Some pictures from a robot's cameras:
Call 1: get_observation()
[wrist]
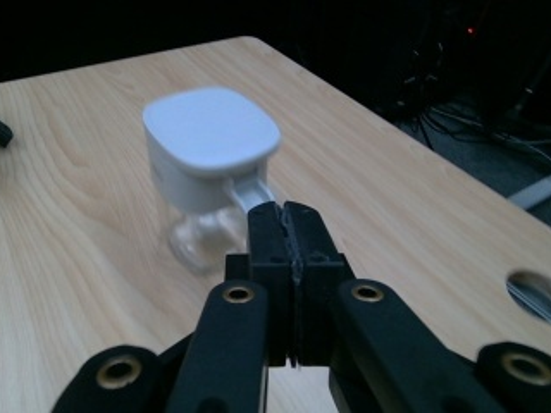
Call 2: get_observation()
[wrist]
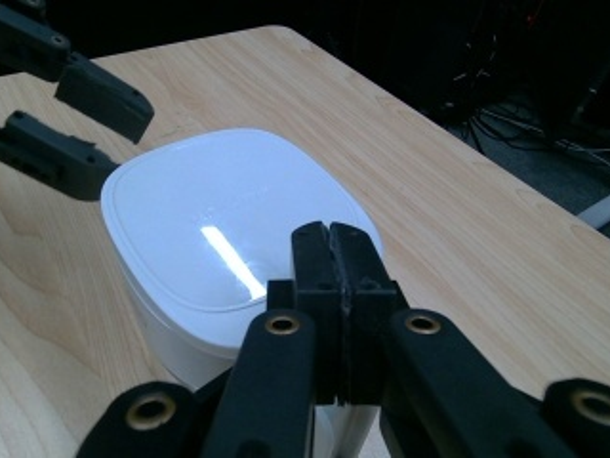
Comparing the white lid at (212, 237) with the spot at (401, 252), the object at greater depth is the spot at (401, 252).
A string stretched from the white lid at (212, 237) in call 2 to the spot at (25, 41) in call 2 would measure 13.5 centimeters.
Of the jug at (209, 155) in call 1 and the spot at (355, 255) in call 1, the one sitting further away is the spot at (355, 255) in call 1.
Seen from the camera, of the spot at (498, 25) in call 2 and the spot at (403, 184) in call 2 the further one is the spot at (498, 25) in call 2.
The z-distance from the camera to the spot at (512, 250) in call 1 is 34.6 centimeters.
